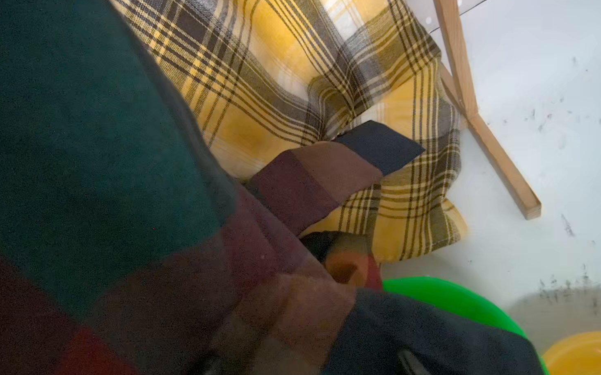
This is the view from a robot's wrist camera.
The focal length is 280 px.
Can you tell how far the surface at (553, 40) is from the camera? About 34.3 centimetres.
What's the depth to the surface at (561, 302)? About 21.4 centimetres.
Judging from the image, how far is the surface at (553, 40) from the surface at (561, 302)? About 30.2 centimetres.
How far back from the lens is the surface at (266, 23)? About 31.9 centimetres.
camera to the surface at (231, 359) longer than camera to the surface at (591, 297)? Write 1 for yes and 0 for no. 0
